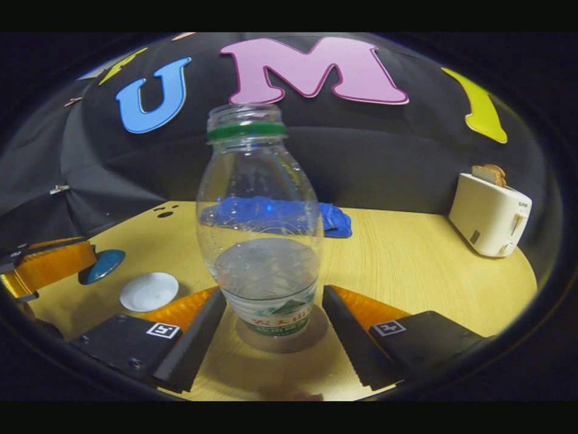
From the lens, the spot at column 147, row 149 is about 48 centimetres away.
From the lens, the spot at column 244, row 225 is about 8 centimetres away.
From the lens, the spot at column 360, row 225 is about 38 centimetres away.
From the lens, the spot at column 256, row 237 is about 8 centimetres away.
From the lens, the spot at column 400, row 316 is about 8 centimetres away.
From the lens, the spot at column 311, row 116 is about 35 centimetres away.
